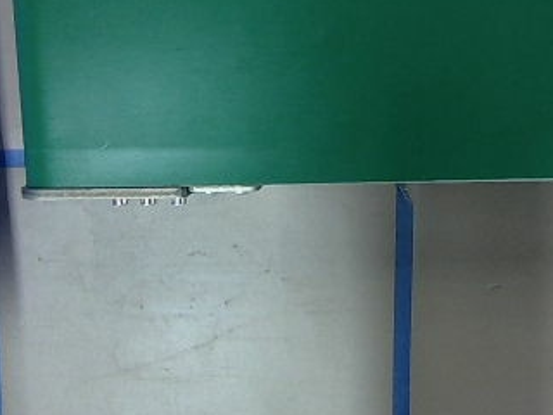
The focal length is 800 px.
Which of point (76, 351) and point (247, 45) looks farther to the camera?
point (76, 351)

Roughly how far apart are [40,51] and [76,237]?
0.402ft

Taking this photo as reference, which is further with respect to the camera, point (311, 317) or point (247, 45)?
point (311, 317)

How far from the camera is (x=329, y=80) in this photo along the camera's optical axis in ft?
1.229

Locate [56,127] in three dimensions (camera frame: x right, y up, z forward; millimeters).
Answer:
(-104, 38, 387)

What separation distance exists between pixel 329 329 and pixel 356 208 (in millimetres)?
72

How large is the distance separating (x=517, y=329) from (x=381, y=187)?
0.114 meters

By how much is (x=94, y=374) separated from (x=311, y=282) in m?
0.139

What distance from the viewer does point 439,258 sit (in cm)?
45.0

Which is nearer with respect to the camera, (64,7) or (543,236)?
(64,7)

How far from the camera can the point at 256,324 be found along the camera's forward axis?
18.31 inches

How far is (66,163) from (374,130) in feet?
0.481

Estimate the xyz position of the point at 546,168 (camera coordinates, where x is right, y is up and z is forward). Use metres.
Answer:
(0.127, 0.018, 0.370)

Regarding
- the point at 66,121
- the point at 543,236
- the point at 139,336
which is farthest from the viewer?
the point at 139,336

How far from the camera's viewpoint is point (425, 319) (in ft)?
1.496

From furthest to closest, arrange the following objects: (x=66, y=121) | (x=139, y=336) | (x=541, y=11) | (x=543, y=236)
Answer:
(x=139, y=336)
(x=543, y=236)
(x=66, y=121)
(x=541, y=11)

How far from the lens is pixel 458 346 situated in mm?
457

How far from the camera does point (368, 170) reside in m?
0.377

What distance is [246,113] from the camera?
1.245 ft

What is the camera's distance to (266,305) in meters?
0.463

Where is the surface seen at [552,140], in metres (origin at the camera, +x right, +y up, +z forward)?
(0.129, 0.031, 0.369)

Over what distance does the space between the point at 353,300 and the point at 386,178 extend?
0.106 meters

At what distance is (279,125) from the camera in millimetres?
379
